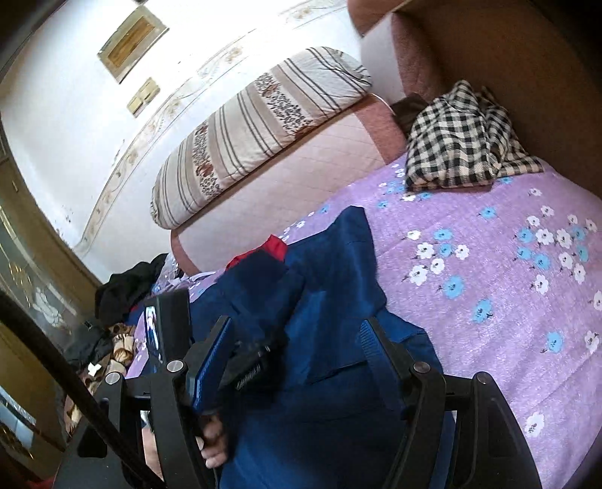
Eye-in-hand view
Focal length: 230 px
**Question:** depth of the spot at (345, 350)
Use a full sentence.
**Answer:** The spot at (345, 350) appears at a camera distance of 8 inches.

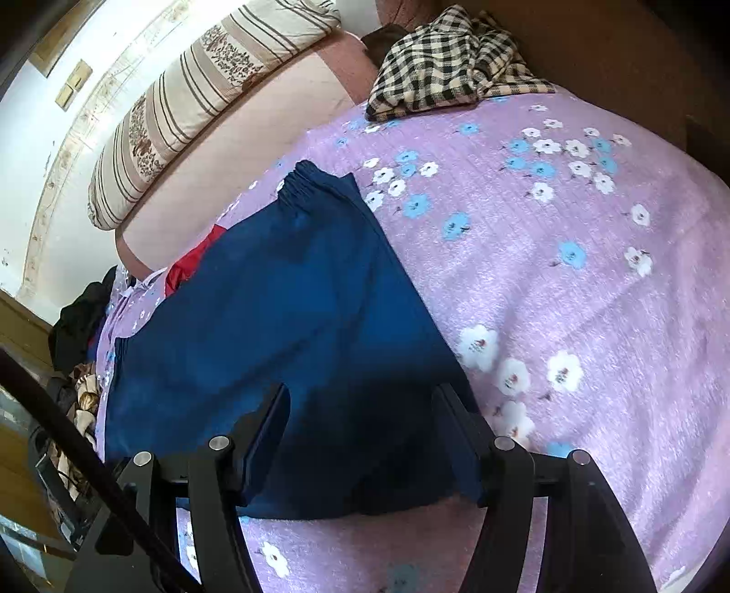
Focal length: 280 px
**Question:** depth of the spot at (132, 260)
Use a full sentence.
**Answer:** The spot at (132, 260) appears at a camera distance of 21 inches.

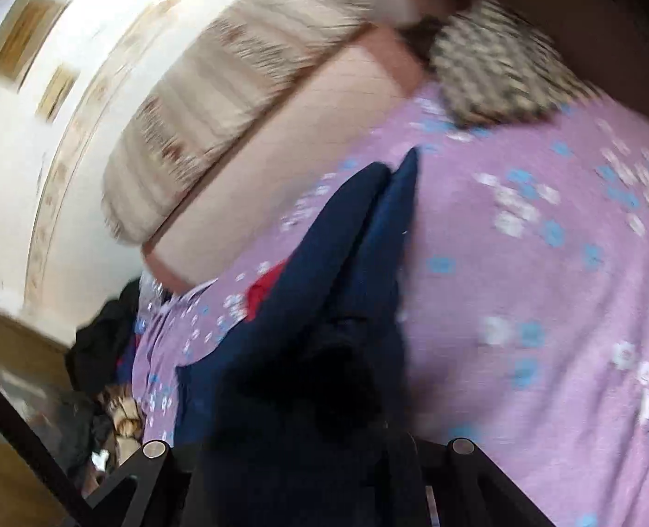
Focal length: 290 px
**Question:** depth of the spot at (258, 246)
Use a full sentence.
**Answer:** The spot at (258, 246) appears at a camera distance of 21 inches.

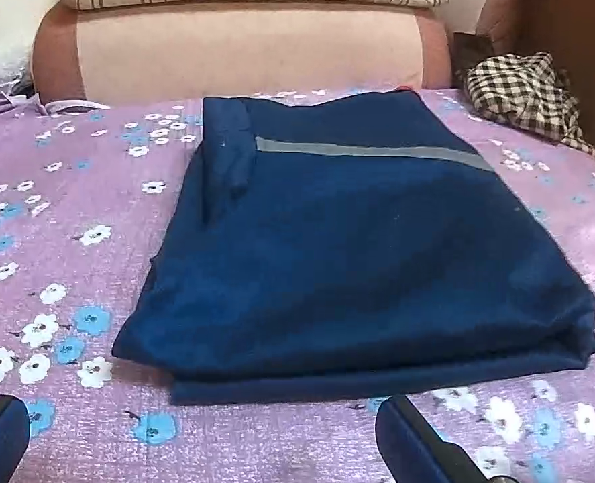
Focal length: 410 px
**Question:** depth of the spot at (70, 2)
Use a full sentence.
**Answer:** The spot at (70, 2) appears at a camera distance of 20 inches.

